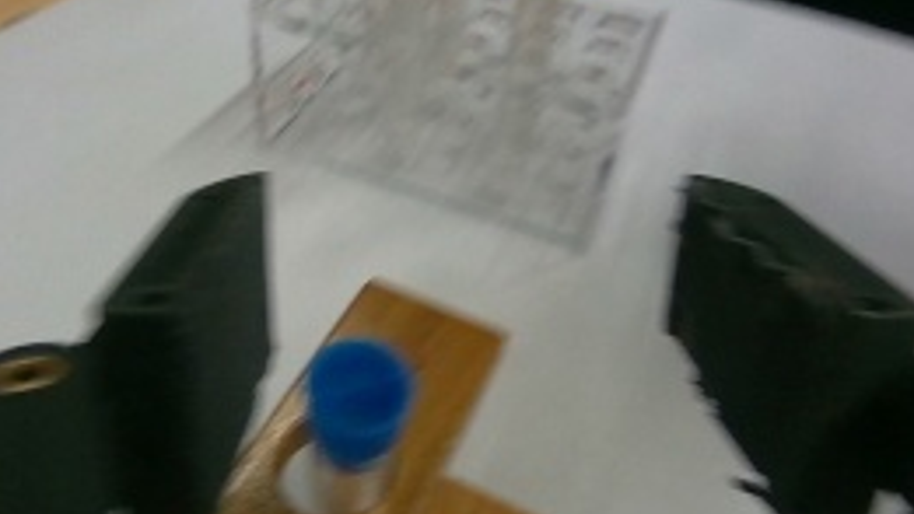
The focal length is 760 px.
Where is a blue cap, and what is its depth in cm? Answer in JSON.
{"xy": [358, 368], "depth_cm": 11.6}
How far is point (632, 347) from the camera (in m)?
0.276
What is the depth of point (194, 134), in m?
0.354
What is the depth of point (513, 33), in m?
0.273
